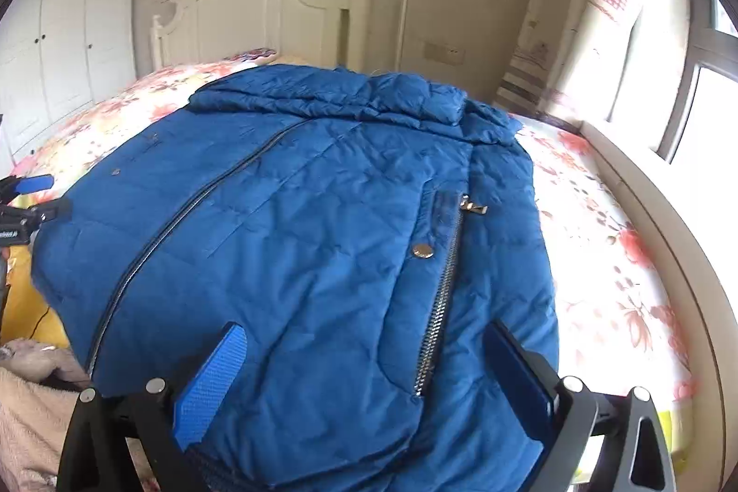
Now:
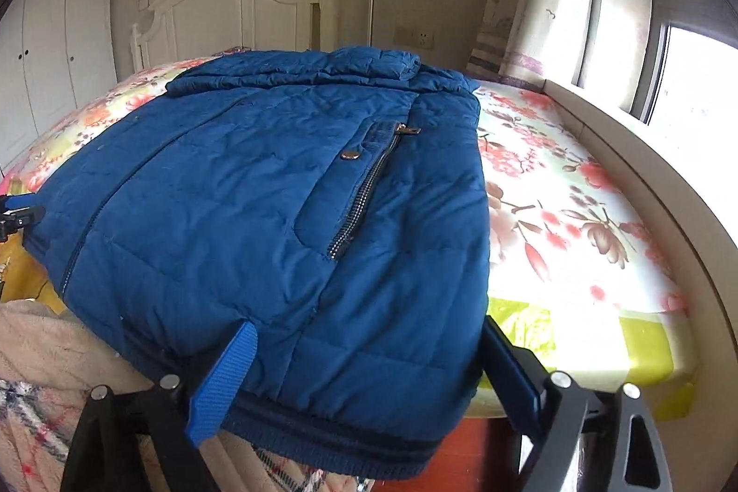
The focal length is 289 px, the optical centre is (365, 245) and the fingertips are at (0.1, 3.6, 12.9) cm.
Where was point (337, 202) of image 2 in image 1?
[417, 324]
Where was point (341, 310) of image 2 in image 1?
[434, 457]
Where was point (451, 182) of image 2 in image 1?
[527, 303]
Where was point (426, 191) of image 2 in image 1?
[505, 314]
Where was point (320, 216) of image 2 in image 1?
[403, 346]
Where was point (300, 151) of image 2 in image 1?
[368, 246]
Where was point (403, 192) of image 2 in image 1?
[482, 313]
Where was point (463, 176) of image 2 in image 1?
[538, 297]
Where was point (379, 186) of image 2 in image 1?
[454, 295]
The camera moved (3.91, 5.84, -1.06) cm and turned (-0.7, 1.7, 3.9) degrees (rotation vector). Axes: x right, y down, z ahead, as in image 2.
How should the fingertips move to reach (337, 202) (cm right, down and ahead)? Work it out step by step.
Same point in image 1: (417, 324)
Lens distortion: small
Corrected for the turn = (417, 324) rotated by (0.7, -1.7, -3.9) degrees = (413, 316)
Shift in y = 316 − 202 = 114 px
Pixels from centre = 316 − 245 = 71 px
Depth = (focal length × move down − pixels from centre × move ahead) ÷ shift = (289 × 5.84 − 71 × (-1.06)) ÷ 114 = (1687.76 − (-75.26)) ÷ 114 = 1763.02 ÷ 114 = 15.5 cm
Right of the camera = (x − centre x) × depth ÷ focal length = (337 − 365) × 15.5 ÷ 289 = -1.5 cm
Down from the camera = (y − centre y) × depth ÷ focal length = (202 − 245) × 15.5 ÷ 289 = -2.3 cm
From the fingertips = (right, down, depth) − fingertips = (-1.5, -2.3, 15.5) − (0.1, 3.6, 12.9) = (-1.6, -5.9, 2.6) cm
Between the fingers? no
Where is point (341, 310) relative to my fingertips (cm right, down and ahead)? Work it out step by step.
Same point in image 1: (434, 457)
Lens distortion: too large to triangulate
Estimated depth ≈ 10.3 cm
Right of the camera = (x − centre x) × depth ÷ focal length = (341 − 365) × 10.3 ÷ 289 = -0.9 cm
Down from the camera = (y − centre y) × depth ÷ focal length = (310 − 245) × 10.3 ÷ 289 = 2.3 cm
From the fingertips = (right, down, depth) − fingertips = (-0.9, 2.3, 10.3) − (0.1, 3.6, 12.9) = (-1.0, -1.3, -2.6) cm
Between the fingers? no
